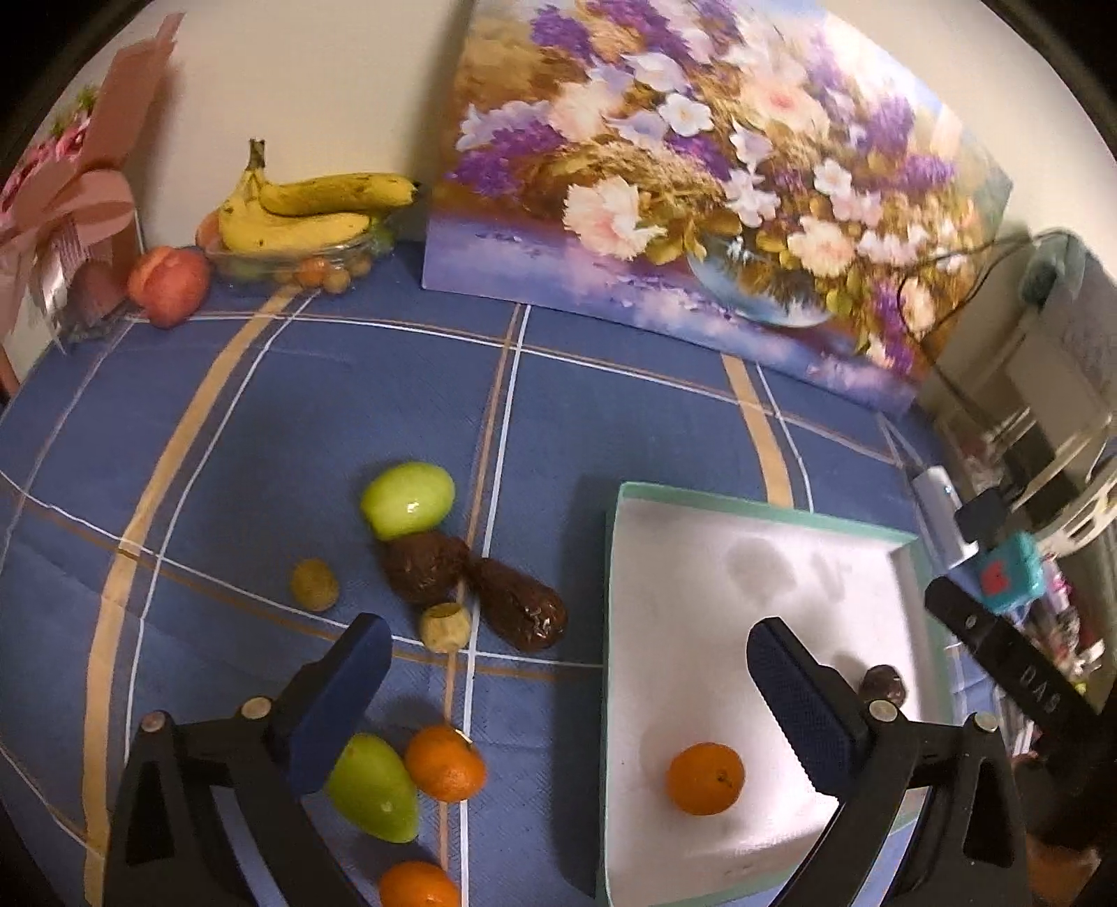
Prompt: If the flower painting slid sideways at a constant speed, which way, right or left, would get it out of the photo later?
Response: left

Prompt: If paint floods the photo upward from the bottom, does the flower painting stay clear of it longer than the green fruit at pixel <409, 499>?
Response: yes

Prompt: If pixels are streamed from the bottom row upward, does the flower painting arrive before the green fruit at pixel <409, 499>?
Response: no

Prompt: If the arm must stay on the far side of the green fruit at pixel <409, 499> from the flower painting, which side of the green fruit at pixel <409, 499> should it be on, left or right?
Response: left

